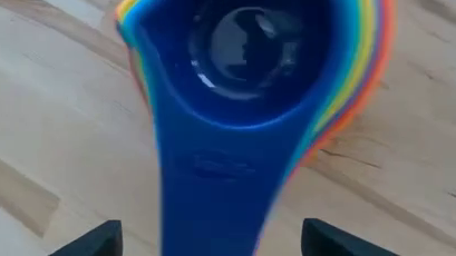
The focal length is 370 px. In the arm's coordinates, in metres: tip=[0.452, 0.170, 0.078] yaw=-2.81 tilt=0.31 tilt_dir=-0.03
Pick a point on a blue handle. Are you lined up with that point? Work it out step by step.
Blue handle: at (214, 227)
Where the gripper would land: (225, 221)
Gap right in the picture ≈ -0.003 m
Gap up in the picture ≈ -0.003 m
Picture right, in the arm's axes = (cos(yaw), sin(yaw)) = (cos(-2.81), sin(-2.81)) = (-0.946, -0.326)
Picture up, in the arm's axes = (-sin(yaw), cos(yaw)) = (0.326, -0.946)
Move = gap right * picture right + gap up * picture up = -0.003 * (-0.946, -0.326) + (-0.003) * (0.326, -0.946) = (0.002, 0.004) m
Goal = tip + move = (0.452, 0.170) + (0.002, 0.004) = (0.454, 0.174) m
Length of the move = sqrt(0.002^2 + 0.004^2) = 0.004 m
Lined up (within 0.02 m)? 0.004 < 0.02, so yes
